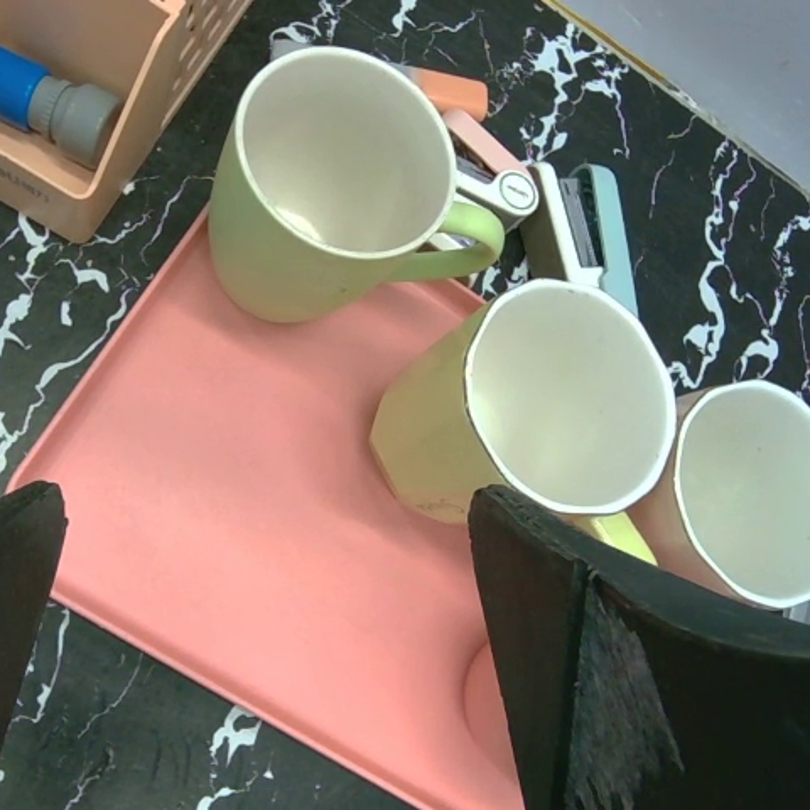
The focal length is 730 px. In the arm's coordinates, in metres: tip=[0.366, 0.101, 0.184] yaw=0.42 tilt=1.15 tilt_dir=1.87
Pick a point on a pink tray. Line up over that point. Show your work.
Pink tray: pixel (252, 561)
Going straight down, the gripper lands at: (170, 557)
Offset right in the image ~ 0.036 m
Offset up in the image ~ -0.001 m
Image right, in the arm's axes = (cos(yaw), sin(yaw)) = (cos(0.42), sin(0.42)) = (0.913, 0.408)
Image up, in the arm's axes = (-sin(yaw), cos(yaw)) = (-0.408, 0.913)
Move = offset right * image right + offset up * image up = 0.036 * (0.913, 0.408) + (-0.001) * (-0.408, 0.913) = (0.033, 0.014) m
Goal = tip + move = (0.366, 0.101) + (0.033, 0.014) = (0.399, 0.115) m
Distance to move = sqrt(0.033**2 + 0.014**2) = 0.036 m
Lined up to begin with (within 0.02 m)? 0.036 >= 0.02, so no
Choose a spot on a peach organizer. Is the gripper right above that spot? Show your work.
Peach organizer: pixel (132, 46)
Going straight down, the gripper lands at: (170, 557)
Offset right in the image ~ -0.029 m
Offset up in the image ~ 0.193 m
Image right, in the arm's axes = (cos(yaw), sin(yaw)) = (cos(0.42), sin(0.42)) = (0.913, 0.408)
Image up, in the arm's axes = (-sin(yaw), cos(yaw)) = (-0.408, 0.913)
Move = offset right * image right + offset up * image up = -0.029 * (0.913, 0.408) + 0.193 * (-0.408, 0.913) = (-0.105, 0.164) m
Goal = tip + move = (0.366, 0.101) + (-0.105, 0.164) = (0.261, 0.265) m
Distance to move = sqrt((-0.105)**2 + 0.164**2) = 0.195 m
Lined up (within 0.02 m)? 0.195 >= 0.02, so no
